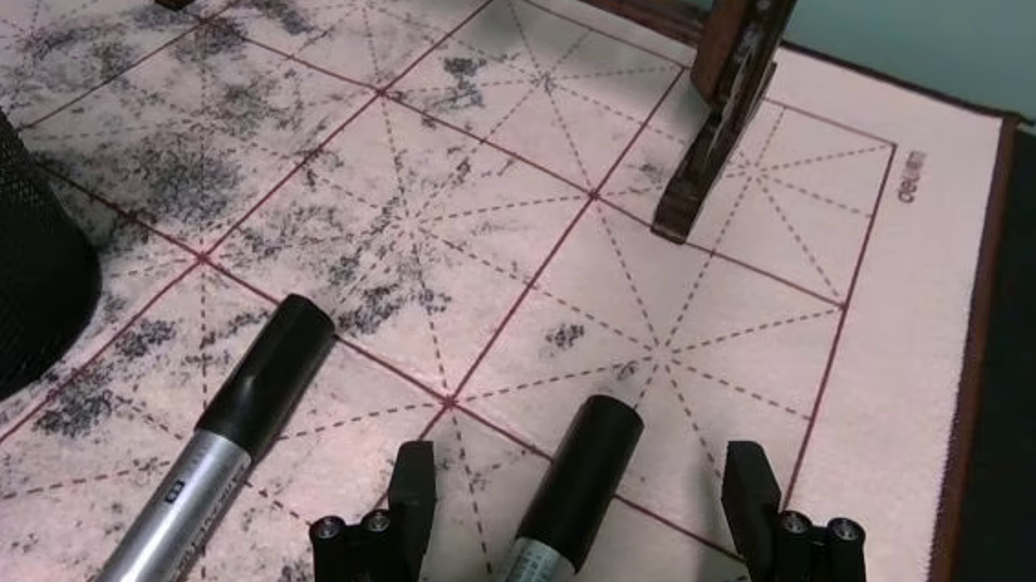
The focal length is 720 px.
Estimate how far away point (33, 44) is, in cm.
30.2
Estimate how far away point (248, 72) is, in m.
0.30
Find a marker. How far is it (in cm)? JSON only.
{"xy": [251, 405], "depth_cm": 19.4}
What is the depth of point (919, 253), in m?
0.27
